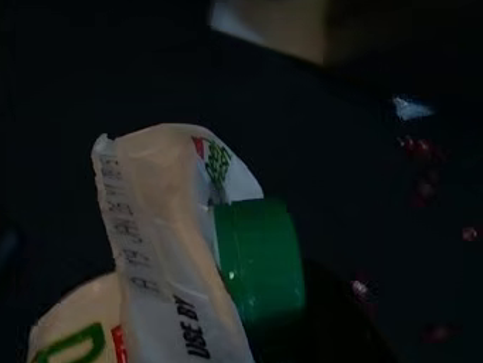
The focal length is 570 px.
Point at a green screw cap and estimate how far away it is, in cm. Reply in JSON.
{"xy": [261, 271], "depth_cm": 8.1}
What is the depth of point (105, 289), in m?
0.114
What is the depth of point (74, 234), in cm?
63.6
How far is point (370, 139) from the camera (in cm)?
71.1
